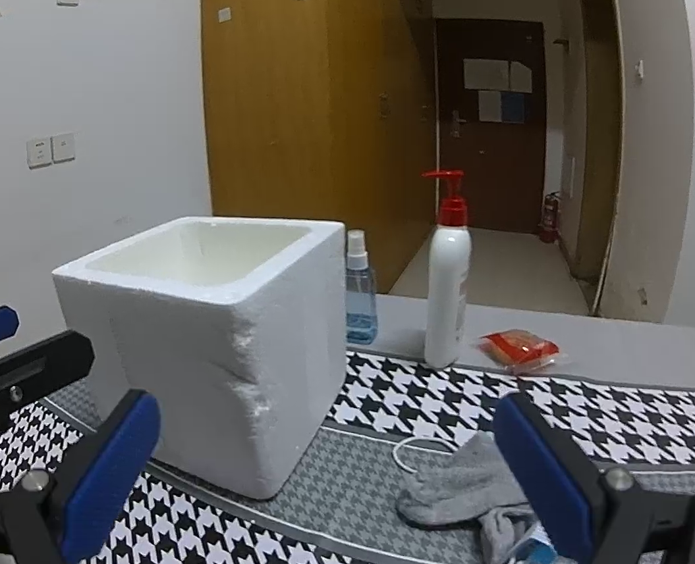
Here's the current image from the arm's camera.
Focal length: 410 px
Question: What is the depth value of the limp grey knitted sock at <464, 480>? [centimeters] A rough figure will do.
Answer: 24

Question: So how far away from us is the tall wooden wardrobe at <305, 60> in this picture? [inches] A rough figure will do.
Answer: 52

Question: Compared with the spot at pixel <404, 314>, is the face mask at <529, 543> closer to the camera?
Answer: Yes

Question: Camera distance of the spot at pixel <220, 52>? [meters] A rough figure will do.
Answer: 1.42

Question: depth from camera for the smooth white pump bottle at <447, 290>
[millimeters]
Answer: 378

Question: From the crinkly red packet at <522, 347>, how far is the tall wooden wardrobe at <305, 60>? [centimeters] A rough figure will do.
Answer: 133

